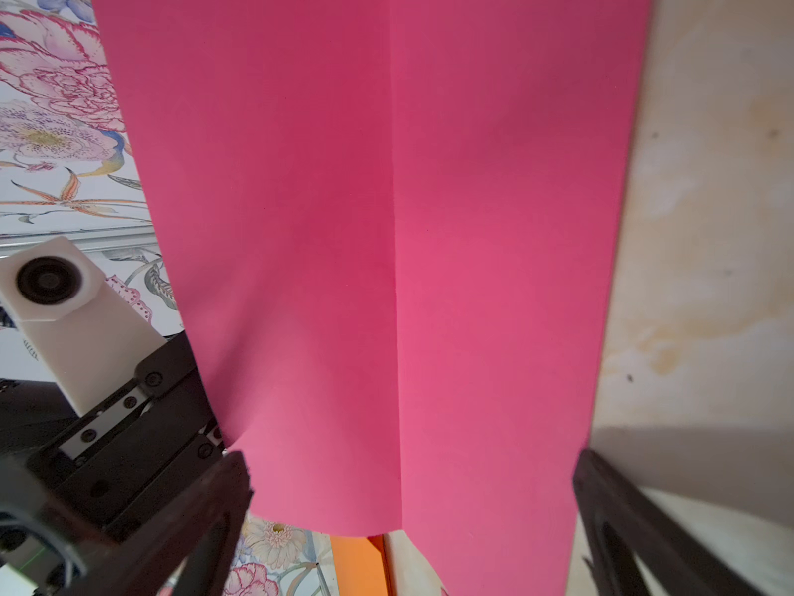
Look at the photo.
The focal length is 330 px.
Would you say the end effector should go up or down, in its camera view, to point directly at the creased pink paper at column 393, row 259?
The gripper should go up.
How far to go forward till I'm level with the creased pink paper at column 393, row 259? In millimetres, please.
76 mm ahead.
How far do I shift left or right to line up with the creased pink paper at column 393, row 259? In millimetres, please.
Something like 9 mm left.
